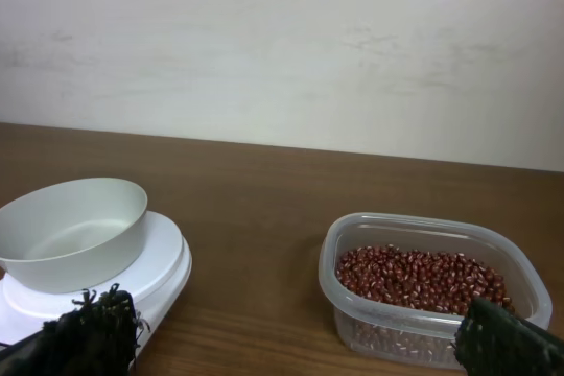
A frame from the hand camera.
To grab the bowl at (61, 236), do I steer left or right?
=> Left, that's it.
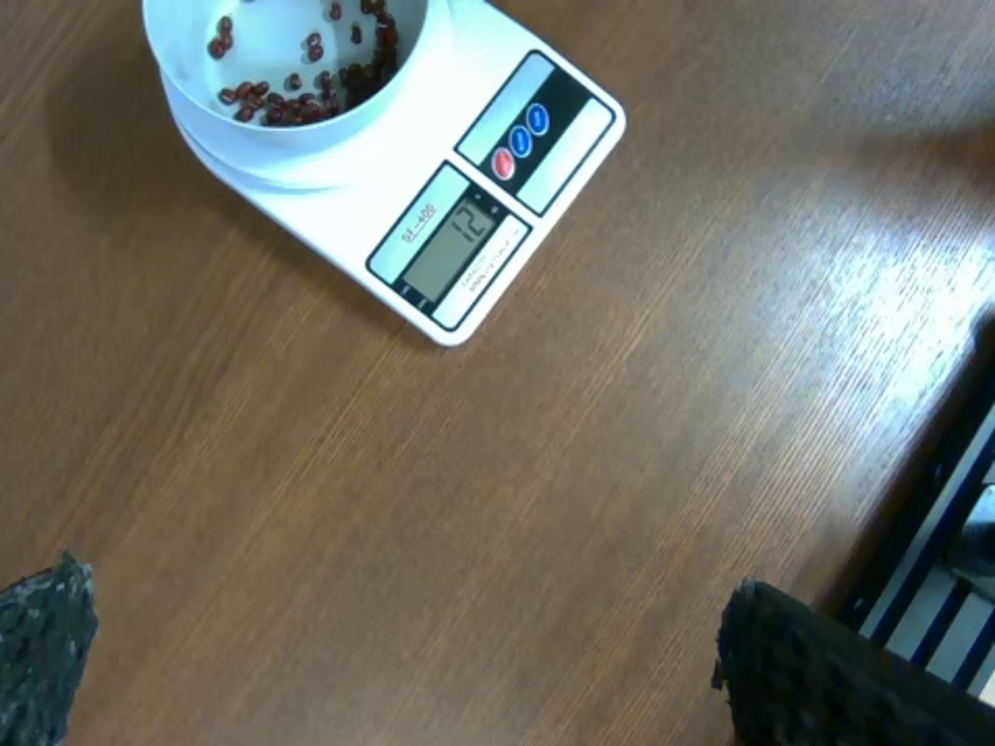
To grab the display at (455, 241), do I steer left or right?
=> Right, that's it.
